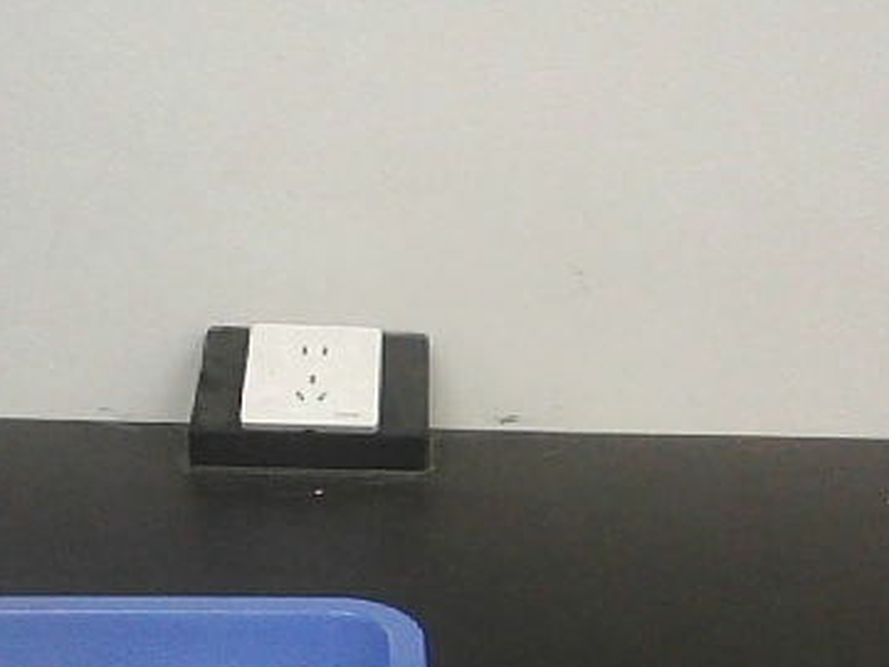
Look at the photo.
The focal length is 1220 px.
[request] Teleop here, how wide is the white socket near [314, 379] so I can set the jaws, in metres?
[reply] 0.09 m
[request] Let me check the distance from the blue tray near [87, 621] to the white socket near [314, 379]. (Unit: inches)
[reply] 12 in
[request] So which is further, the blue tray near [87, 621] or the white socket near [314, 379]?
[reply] the white socket
